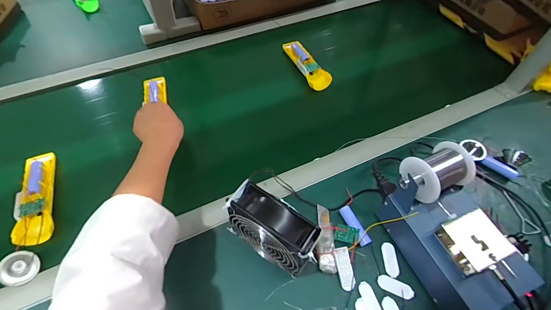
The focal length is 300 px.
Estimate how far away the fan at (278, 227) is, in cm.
41.3
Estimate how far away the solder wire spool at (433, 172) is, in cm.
41.7
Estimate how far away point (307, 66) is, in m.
0.692
